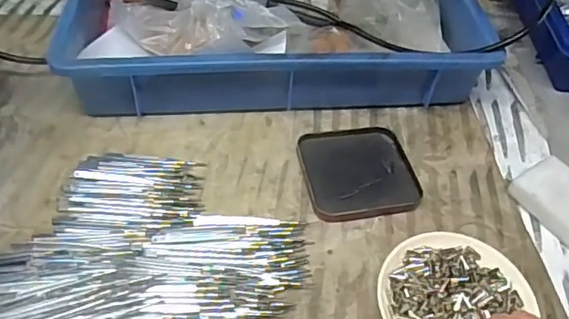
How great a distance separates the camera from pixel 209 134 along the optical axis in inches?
21.10

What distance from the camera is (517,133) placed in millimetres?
559

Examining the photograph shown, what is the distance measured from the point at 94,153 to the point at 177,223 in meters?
0.122

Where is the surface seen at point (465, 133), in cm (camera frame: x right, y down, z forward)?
(18.7, -2.7, 55.3)

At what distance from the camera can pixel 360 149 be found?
531 millimetres

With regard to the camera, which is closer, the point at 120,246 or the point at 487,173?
the point at 120,246

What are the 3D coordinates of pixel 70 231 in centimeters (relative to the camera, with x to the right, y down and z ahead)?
(-16.6, 5.5, 43.2)

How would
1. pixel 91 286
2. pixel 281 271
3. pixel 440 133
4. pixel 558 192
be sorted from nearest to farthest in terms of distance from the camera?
pixel 91 286
pixel 281 271
pixel 558 192
pixel 440 133

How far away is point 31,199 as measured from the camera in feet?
1.542

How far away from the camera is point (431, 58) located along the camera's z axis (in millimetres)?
514

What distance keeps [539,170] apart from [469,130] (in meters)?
0.084

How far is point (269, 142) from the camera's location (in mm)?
535

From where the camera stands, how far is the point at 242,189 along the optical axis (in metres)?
0.495

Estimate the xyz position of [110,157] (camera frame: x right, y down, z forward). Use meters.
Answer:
(-0.155, -0.002, 0.492)

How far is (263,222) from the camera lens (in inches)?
18.32

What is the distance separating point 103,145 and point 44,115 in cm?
7.3

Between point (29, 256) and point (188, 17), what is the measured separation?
26.0cm

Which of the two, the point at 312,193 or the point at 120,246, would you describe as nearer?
the point at 120,246

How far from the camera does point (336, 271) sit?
0.442 metres

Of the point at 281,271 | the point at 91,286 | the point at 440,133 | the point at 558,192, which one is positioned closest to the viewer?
the point at 91,286

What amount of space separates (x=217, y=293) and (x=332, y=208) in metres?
0.134

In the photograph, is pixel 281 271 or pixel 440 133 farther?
pixel 440 133

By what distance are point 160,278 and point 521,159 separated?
0.364m
